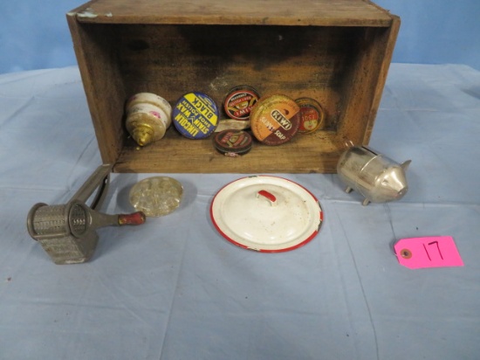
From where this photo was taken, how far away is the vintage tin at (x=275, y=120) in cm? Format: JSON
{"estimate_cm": 87.9}
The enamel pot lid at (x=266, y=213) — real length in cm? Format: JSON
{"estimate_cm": 17.5}
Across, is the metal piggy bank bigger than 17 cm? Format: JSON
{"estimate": false}
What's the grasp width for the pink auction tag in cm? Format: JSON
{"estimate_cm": 4.4}
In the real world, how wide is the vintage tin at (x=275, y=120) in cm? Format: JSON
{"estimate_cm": 9.3}
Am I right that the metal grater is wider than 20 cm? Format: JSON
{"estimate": false}
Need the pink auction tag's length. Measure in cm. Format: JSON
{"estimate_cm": 9.5}
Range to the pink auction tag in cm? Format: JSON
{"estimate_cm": 69.5}
